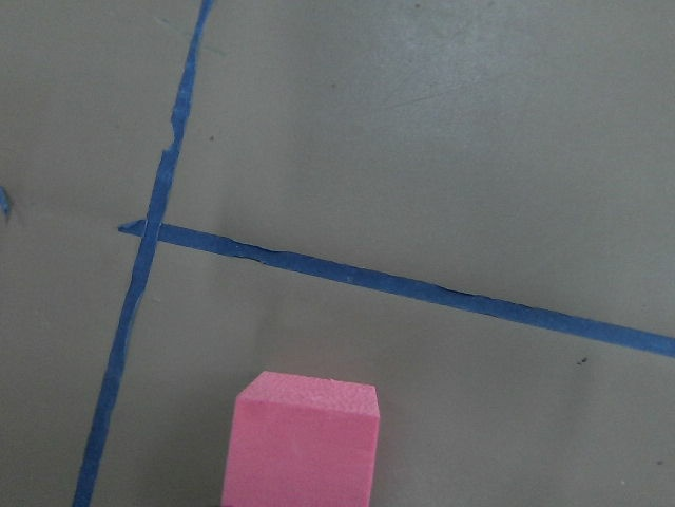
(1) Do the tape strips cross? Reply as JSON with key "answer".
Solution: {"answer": "yes"}
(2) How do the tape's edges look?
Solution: torn and uneven
(3) Which would the camera see as farther away: the spot at pixel (447, 299) or the red block located at (304, 438)? Reply in plain English.
Solution: The farther one is the spot at pixel (447, 299).
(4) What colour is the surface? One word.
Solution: Grey
